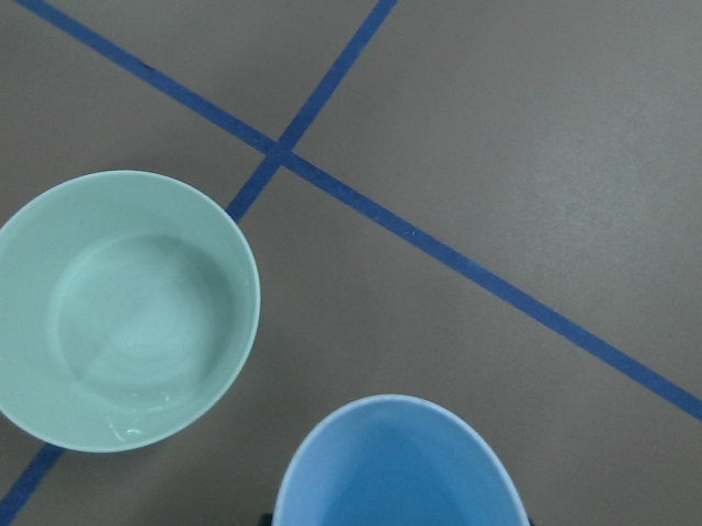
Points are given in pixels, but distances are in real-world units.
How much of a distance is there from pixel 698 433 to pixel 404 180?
0.204 metres

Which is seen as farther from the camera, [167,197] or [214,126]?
[214,126]

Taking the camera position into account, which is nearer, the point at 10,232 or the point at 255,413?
the point at 10,232

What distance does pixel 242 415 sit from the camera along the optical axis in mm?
246

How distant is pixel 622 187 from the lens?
295 millimetres

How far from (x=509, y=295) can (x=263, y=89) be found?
180 mm

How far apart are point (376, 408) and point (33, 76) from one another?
0.889 feet

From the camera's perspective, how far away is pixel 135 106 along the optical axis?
28.2 centimetres

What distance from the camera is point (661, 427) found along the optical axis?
262mm

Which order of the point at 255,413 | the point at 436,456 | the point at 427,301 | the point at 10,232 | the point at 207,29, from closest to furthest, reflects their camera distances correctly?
the point at 436,456, the point at 10,232, the point at 255,413, the point at 427,301, the point at 207,29

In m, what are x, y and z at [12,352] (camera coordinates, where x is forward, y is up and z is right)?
(0.222, -0.040, -0.149)

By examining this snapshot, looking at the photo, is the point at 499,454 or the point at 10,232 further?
the point at 499,454

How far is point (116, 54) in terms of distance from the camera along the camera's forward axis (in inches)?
11.41

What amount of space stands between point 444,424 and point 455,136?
191 millimetres

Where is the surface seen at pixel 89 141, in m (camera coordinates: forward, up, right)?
(0.274, 0.065, -0.142)

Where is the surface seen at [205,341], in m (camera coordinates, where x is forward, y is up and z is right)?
(0.247, -0.039, -0.071)

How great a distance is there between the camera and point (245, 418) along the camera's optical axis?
246 mm

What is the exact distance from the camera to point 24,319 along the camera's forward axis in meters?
0.231

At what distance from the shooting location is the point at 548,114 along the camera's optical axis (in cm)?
30.3

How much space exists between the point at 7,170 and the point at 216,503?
202 mm

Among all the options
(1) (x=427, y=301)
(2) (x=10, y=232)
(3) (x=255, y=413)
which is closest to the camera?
(2) (x=10, y=232)

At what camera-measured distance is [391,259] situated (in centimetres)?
27.3

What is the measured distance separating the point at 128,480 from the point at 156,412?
3.5 cm
